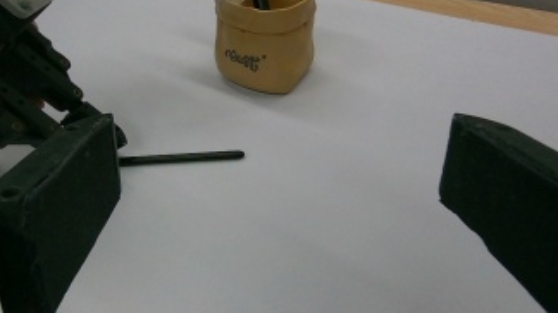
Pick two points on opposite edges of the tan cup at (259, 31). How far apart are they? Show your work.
Actual span ~ 7.3 cm
Opposite edges: (218, 29), (310, 35)
Span in the image = sqrt((310 - 218)**2 + (35 - 29)**2) = 92 px
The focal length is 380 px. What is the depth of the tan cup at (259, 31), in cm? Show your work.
Distance from the camera = focal length * actual span / span in the image = 380 * 7.3 / 92 = 30.2 cm
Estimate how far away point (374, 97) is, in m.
0.30
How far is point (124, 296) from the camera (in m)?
0.19
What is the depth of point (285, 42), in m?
0.28
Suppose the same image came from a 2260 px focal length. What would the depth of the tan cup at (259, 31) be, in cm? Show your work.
Distance from the camera = focal length * actual span / span in the image = 2260 * 7.3 / 92 = 179.3 cm
